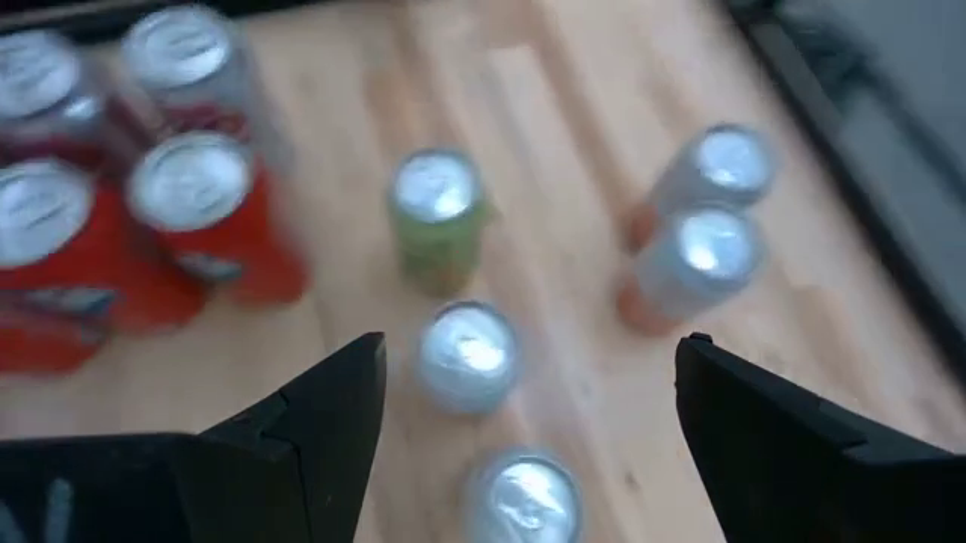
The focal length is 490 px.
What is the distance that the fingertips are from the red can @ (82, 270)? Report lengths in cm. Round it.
around 25 cm
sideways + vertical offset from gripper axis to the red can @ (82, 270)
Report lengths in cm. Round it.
22 cm left, then 3 cm down
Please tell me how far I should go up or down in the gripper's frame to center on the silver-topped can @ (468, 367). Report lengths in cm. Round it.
9 cm down
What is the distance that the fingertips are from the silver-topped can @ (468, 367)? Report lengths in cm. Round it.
around 16 cm
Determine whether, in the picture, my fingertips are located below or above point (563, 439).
above
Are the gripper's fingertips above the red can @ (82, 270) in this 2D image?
no
